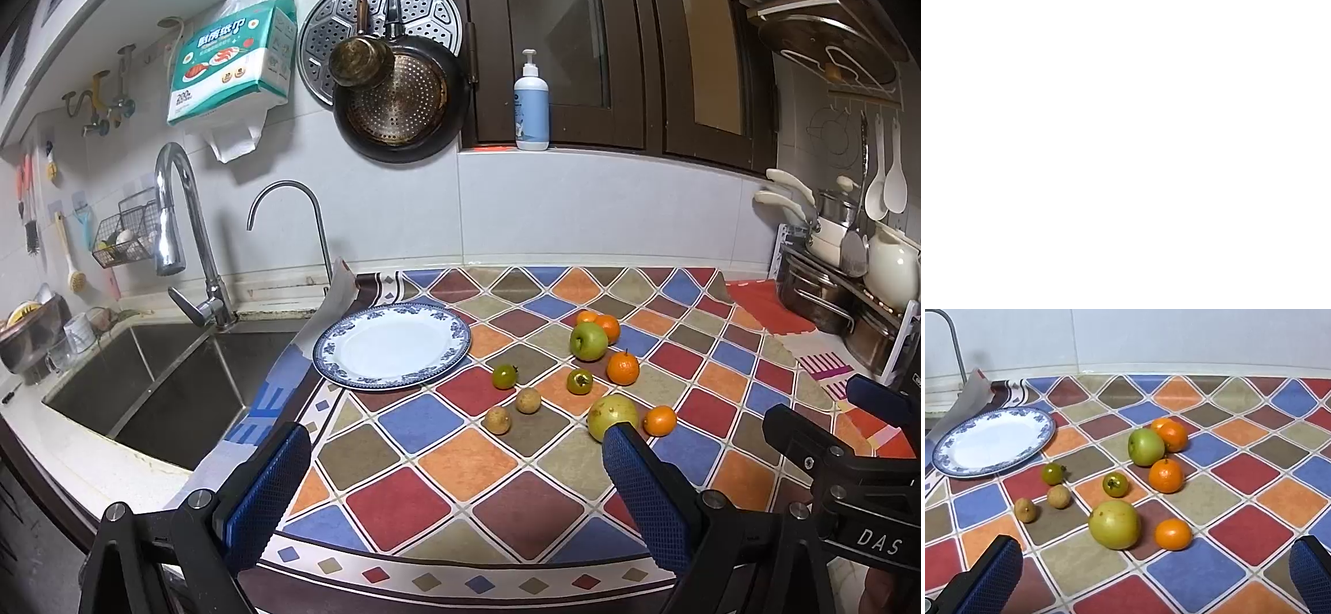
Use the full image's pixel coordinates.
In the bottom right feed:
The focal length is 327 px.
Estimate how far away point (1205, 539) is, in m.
0.319
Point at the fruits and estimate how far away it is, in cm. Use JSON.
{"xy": [1113, 524], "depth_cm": 29.1}
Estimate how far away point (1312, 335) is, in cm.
55.4
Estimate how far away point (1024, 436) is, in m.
0.506
